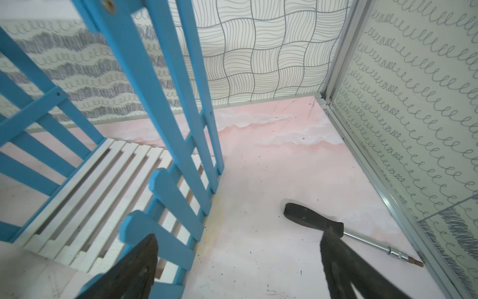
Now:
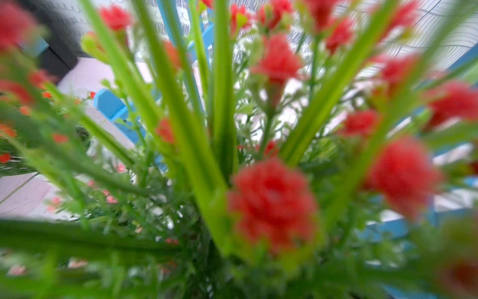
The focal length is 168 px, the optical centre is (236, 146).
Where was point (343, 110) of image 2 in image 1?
out of view
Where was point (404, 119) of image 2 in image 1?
out of view
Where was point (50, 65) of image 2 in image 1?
out of view
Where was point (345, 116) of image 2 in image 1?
out of view
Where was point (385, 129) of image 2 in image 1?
out of view
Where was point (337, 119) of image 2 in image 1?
out of view
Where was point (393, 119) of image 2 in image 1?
out of view
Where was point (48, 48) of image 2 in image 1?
out of view
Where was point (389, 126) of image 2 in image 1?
out of view
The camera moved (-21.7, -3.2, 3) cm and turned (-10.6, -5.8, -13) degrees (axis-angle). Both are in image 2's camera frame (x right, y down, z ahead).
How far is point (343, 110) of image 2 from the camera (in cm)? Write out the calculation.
In image 1: out of view, so can't triangulate
Estimated depth ≈ 5.2 cm
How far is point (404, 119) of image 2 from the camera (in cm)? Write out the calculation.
In image 1: out of view, so can't triangulate
Estimated depth ≈ 4.1 cm
